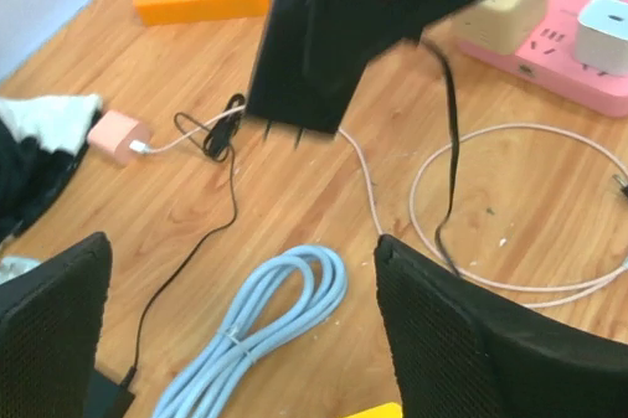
Right now, the pink power strip @ 544,63 is 36.8 cm from the gripper tips.
